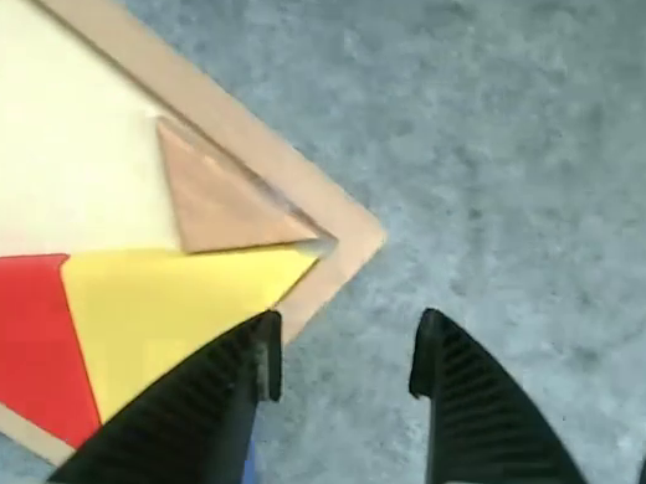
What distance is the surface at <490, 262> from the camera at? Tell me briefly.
Around 6.1 inches.
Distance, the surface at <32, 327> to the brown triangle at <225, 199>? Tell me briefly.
They're about 2.5 inches apart.
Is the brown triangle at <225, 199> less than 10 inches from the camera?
Yes
